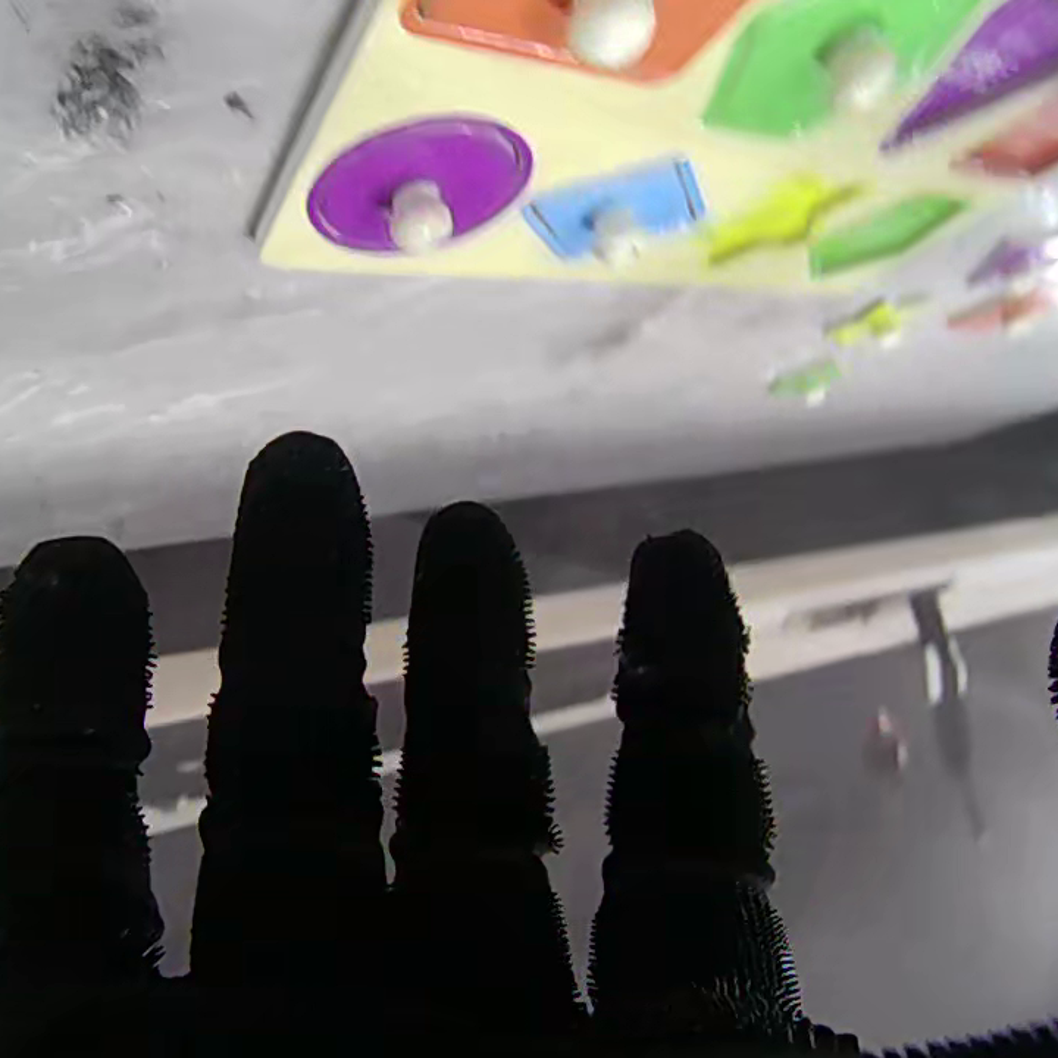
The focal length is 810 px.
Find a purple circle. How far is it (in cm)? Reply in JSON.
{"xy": [460, 152], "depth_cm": 16.7}
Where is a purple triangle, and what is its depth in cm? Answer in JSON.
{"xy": [1010, 49], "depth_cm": 18.1}
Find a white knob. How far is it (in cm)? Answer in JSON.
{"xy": [422, 229], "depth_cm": 17.3}
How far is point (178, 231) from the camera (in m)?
0.177
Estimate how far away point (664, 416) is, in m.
0.464
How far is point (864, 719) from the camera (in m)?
0.750
